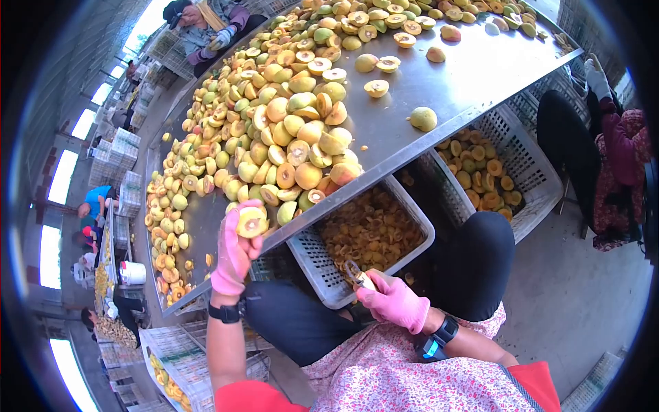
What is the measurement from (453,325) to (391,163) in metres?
0.32

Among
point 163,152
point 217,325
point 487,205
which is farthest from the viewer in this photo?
point 163,152

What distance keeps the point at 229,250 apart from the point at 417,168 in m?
0.69

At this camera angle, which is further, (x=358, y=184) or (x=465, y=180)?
(x=465, y=180)

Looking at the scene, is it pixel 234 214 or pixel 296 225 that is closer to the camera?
pixel 234 214

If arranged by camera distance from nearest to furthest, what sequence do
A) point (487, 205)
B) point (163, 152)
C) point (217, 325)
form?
point (217, 325) → point (487, 205) → point (163, 152)

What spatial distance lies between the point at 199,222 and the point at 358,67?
719 millimetres

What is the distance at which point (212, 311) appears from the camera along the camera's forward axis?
11.74 inches

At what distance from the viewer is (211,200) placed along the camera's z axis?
61.5cm

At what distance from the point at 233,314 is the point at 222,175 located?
1.396 feet

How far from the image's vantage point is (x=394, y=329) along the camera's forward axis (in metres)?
0.37

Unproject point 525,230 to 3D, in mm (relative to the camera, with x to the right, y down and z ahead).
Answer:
(506, 51, 400)

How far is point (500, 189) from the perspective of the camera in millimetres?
645

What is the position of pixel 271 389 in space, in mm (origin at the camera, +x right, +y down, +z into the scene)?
(-107, 290, 241)

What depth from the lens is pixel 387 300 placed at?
0.31 meters

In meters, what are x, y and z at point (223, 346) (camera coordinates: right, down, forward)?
(-0.205, 0.240, 0.282)

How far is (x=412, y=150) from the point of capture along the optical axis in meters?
0.37

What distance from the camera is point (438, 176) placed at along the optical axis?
0.66 m

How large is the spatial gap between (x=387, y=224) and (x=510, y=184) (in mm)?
533

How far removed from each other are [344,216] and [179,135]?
94.7cm

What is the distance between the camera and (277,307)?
0.44 meters

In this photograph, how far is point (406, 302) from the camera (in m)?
0.31
